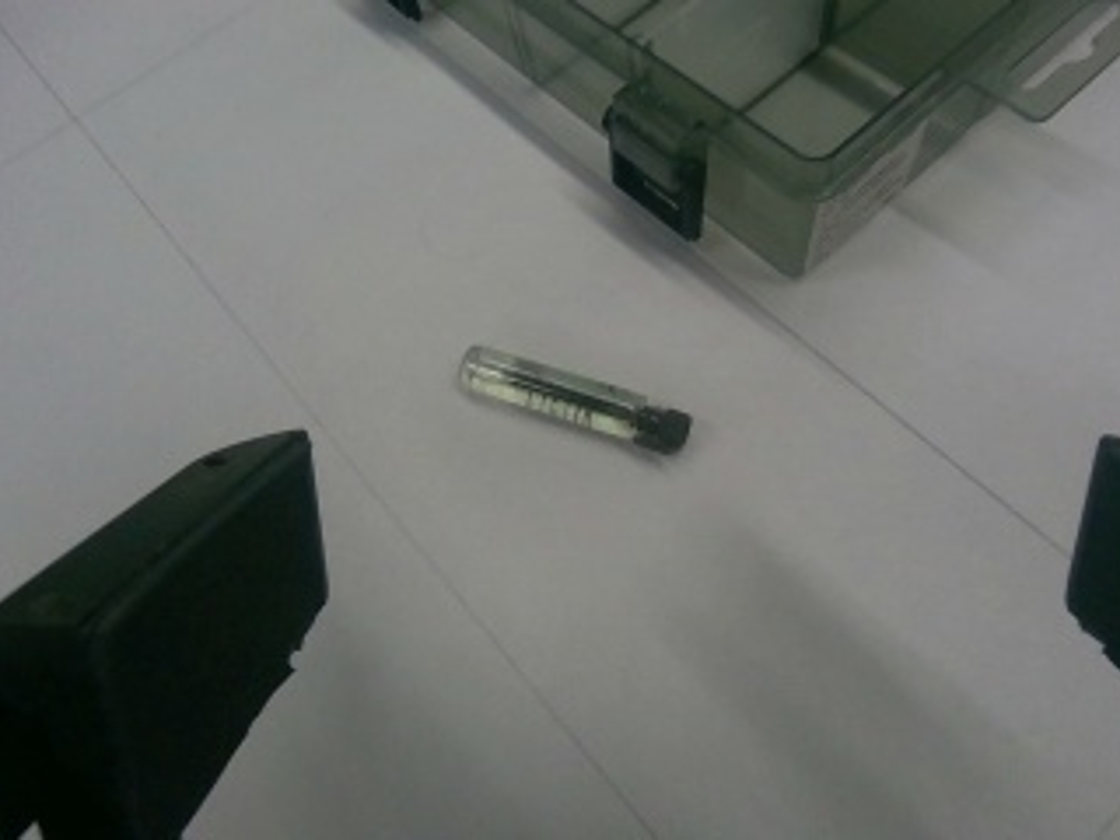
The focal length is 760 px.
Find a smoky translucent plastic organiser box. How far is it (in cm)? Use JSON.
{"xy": [820, 127], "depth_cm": 19.4}
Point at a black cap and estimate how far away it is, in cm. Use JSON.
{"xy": [663, 425], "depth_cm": 15.8}
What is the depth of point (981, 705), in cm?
13.8
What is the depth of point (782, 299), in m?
0.176
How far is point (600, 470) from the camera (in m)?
0.164
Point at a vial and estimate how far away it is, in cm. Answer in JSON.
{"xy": [579, 400], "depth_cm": 16.4}
